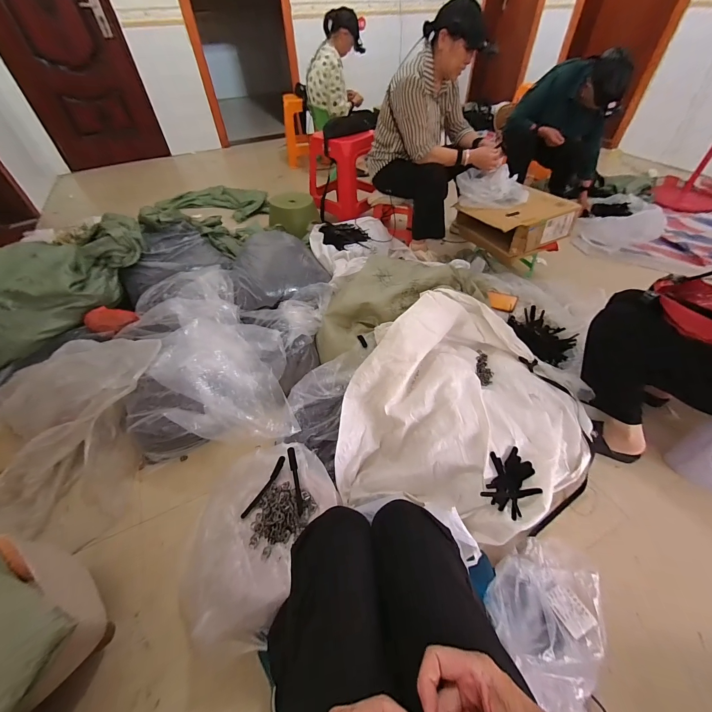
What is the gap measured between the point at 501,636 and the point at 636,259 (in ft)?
6.062

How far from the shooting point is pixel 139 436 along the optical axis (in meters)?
0.901

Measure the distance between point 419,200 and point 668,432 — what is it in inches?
49.61

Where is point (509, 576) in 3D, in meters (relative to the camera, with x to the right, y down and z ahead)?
(0.301, 0.434, 0.626)

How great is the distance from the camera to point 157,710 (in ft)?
2.006

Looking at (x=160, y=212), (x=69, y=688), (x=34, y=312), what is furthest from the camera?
(x=160, y=212)

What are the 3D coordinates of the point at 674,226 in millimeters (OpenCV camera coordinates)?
(1705, -692, 1703)

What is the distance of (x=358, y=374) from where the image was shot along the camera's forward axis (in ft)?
3.116

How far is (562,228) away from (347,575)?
1.442 meters

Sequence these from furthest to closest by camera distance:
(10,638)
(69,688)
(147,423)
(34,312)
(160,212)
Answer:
(160,212)
(34,312)
(147,423)
(69,688)
(10,638)

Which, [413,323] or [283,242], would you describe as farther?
[283,242]

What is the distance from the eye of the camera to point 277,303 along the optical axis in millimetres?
1293

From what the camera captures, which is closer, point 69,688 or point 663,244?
point 69,688

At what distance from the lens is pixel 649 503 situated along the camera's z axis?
83.1 centimetres

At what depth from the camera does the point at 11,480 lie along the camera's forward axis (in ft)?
2.763

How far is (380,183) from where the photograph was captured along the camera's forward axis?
1.563 meters

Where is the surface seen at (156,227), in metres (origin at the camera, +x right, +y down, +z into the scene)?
(-0.951, -0.615, 1.523)

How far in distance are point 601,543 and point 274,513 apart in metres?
0.827

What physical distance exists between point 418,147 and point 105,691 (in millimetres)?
1828

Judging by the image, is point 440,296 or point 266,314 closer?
point 440,296

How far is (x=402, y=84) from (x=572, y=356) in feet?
3.953

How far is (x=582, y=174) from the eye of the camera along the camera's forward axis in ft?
5.831

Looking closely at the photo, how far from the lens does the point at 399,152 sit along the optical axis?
57.16 inches
